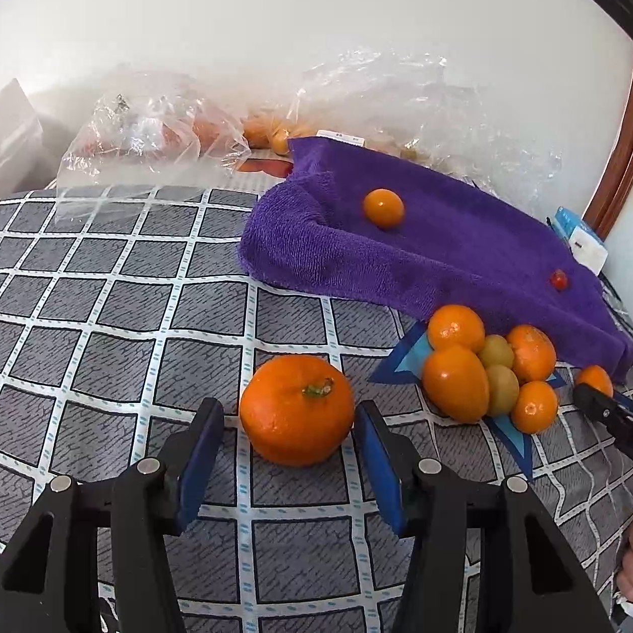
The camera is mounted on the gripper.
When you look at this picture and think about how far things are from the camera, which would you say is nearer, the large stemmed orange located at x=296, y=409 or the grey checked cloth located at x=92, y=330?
the large stemmed orange
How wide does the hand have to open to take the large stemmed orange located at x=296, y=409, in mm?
roughly 39 mm
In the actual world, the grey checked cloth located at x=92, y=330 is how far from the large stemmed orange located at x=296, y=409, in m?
roughly 0.113 m
